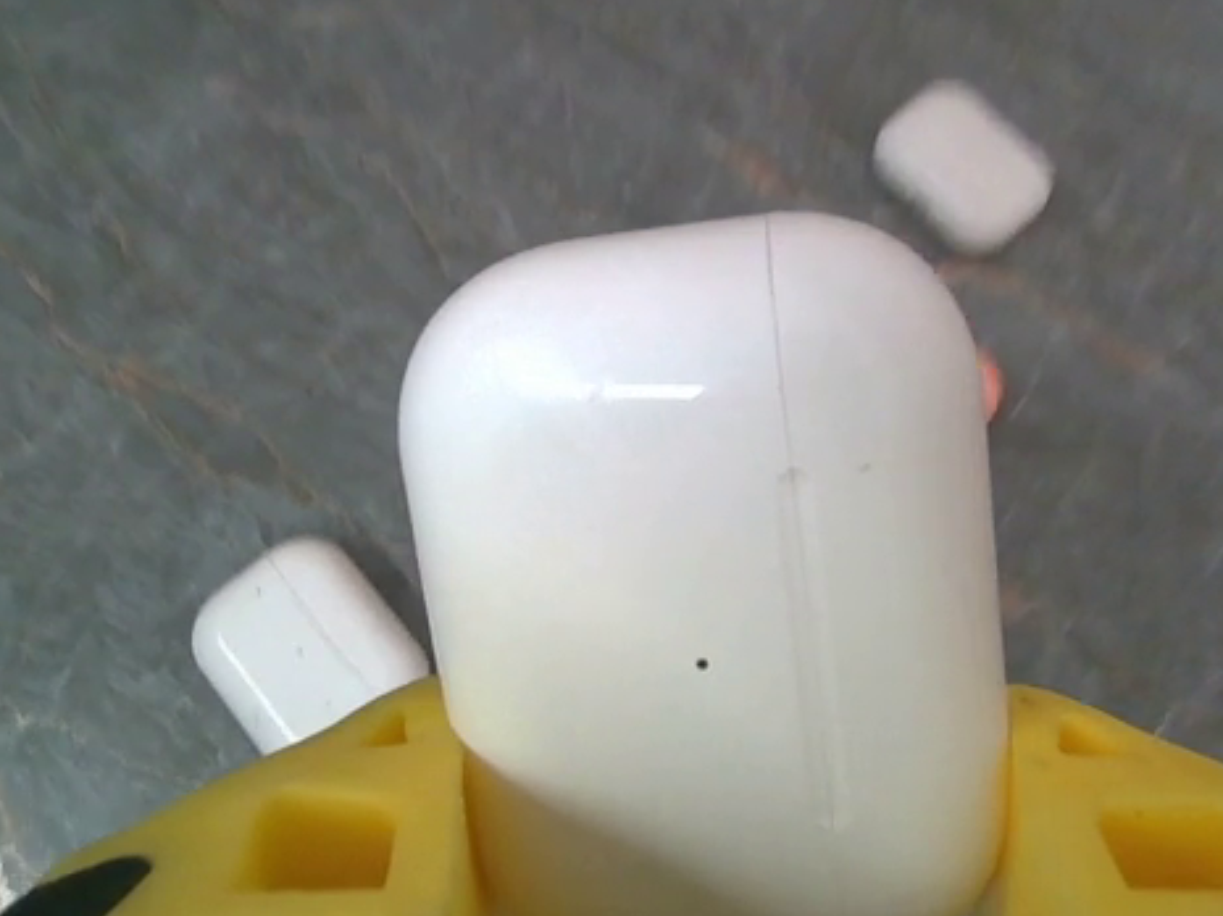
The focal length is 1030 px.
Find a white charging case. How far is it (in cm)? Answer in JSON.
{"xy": [695, 454], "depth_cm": 7.2}
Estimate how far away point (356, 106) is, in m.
0.353
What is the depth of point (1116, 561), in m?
0.325
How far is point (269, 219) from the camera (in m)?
0.332
